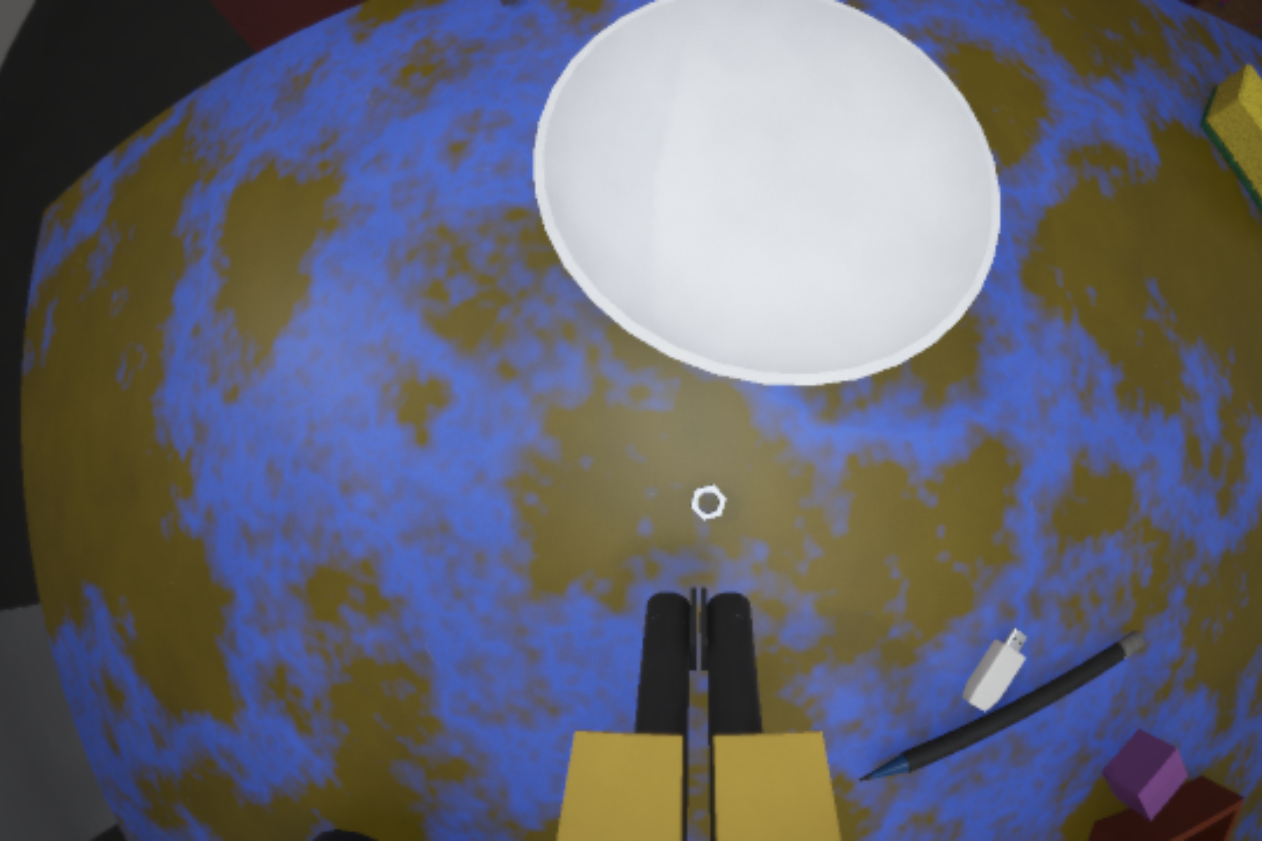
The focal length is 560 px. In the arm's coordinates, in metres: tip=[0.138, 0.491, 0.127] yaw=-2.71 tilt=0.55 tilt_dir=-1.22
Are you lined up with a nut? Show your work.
Nut: at (713, 512)
Going straight down, the gripper lands at: (693, 577)
Error right in the image: about 0.006 m
Error up in the image: about 0.022 m
Image right, in the arm's axes = (cos(yaw), sin(yaw)) = (cos(-2.71), sin(-2.71)) = (-0.908, -0.418)
Image up, in the arm's axes = (-sin(yaw), cos(yaw)) = (0.418, -0.908)
Move = error right * image right + error up * image up = 0.006 * (-0.908, -0.418) + 0.022 * (0.418, -0.908) = (0.004, -0.022) m
Target = tip + move = (0.138, 0.491) + (0.004, -0.022) = (0.142, 0.469) m
Distance to move = sqrt(0.004^2 + (-0.022)^2) = 0.022 m
Lined up (within 0.02 m)? 0.022 >= 0.02, so no
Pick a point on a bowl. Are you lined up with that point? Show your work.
Bowl: at (767, 188)
Going straight down, the gripper lands at: (693, 577)
Error right in the image: about 0.024 m
Error up in the image: about 0.131 m
Image right, in the arm's axes = (cos(yaw), sin(yaw)) = (cos(-2.71), sin(-2.71)) = (-0.908, -0.418)
Image up, in the arm's axes = (-sin(yaw), cos(yaw)) = (0.418, -0.908)
Move = error right * image right + error up * image up = 0.024 * (-0.908, -0.418) + 0.131 * (0.418, -0.908) = (0.033, -0.129) m
Target = tip + move = (0.138, 0.491) + (0.033, -0.129) = (0.171, 0.362) m
Distance to move = sqrt(0.033^2 + (-0.129)^2) = 0.133 m
Lined up (within 0.02 m)? 0.133 >= 0.02, so no
